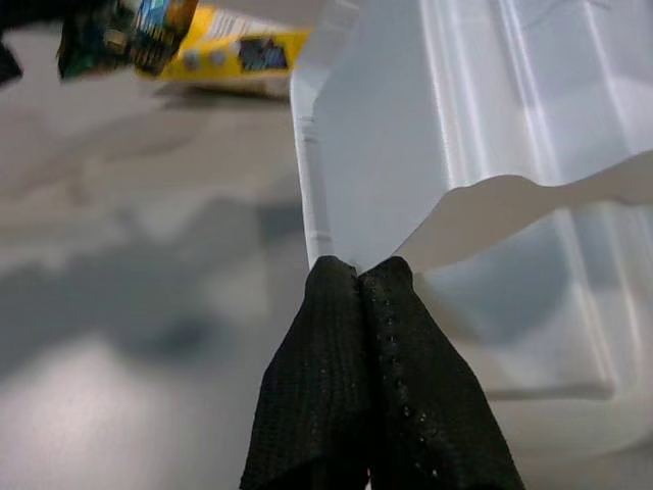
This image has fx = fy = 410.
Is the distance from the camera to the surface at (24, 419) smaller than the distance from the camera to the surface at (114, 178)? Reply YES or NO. YES
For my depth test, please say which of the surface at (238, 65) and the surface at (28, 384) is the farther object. the surface at (238, 65)
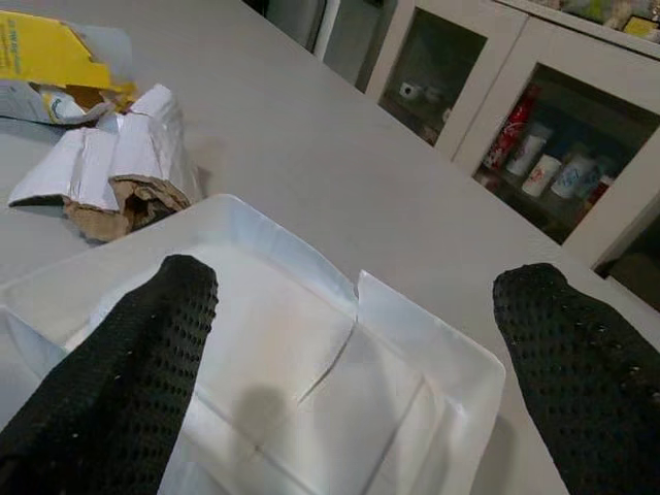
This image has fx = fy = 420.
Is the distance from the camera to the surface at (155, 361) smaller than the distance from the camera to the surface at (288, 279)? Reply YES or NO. YES
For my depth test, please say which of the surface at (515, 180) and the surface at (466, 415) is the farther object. the surface at (515, 180)
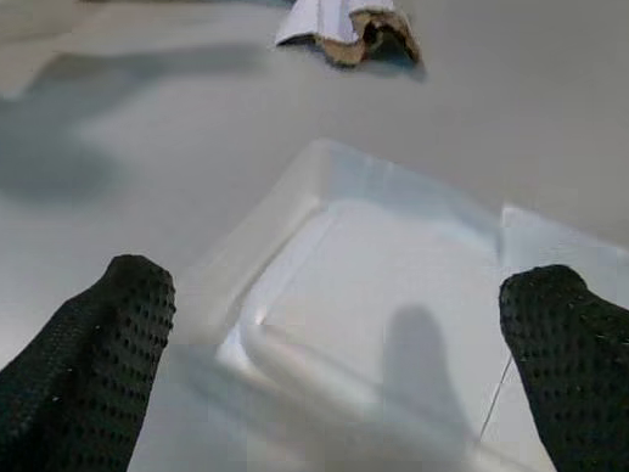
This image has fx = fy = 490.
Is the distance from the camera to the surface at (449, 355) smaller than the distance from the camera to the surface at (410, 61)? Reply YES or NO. YES
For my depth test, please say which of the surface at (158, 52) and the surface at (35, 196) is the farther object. the surface at (158, 52)
